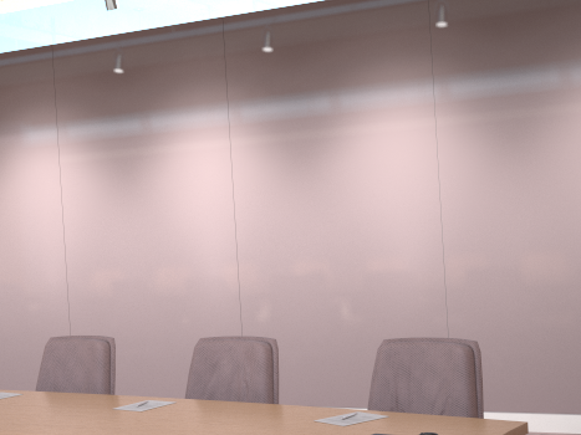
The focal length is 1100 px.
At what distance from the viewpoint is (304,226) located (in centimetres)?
805

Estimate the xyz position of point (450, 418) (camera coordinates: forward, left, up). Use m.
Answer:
(4.09, -0.58, -0.73)

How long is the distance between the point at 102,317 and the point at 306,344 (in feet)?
5.77

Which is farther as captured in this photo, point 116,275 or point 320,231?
point 116,275

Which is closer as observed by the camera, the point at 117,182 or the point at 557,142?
the point at 557,142

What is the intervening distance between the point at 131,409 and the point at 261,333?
3.65 meters

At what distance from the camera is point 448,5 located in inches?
299

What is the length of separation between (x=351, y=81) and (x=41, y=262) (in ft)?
9.88

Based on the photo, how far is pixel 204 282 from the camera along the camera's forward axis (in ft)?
27.5

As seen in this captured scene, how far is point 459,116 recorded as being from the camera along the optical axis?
759cm

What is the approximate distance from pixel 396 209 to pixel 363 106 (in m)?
0.76

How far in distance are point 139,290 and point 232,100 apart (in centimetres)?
167

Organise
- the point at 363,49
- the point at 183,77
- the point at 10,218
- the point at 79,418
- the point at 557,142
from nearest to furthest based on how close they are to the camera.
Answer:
the point at 79,418 → the point at 557,142 → the point at 363,49 → the point at 183,77 → the point at 10,218

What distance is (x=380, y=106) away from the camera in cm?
780

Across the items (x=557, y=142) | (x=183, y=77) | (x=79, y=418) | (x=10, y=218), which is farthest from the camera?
(x=10, y=218)

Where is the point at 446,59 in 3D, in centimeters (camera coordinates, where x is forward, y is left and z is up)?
(762, -104, 107)

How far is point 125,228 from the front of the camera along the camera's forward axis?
8643 mm

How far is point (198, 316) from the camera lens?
8.41m

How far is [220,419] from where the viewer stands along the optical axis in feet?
14.0

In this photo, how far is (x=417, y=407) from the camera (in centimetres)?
479

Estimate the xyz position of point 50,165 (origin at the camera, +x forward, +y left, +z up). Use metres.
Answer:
(8.91, 1.97, 0.42)

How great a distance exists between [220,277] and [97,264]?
111 cm

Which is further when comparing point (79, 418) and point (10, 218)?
point (10, 218)
